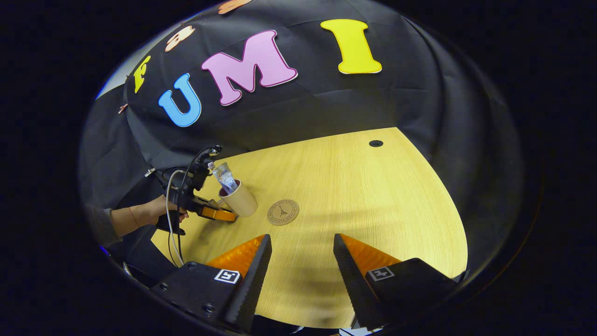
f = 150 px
Please determine whether the spot at (279,209) is closer to the camera than the spot at (246,115).
yes
Distance of the spot at (246,115) relative to the spot at (304,284)?
approximately 731 mm
How far away from the viewer does the spot at (340,94) sit?
approximately 499 mm
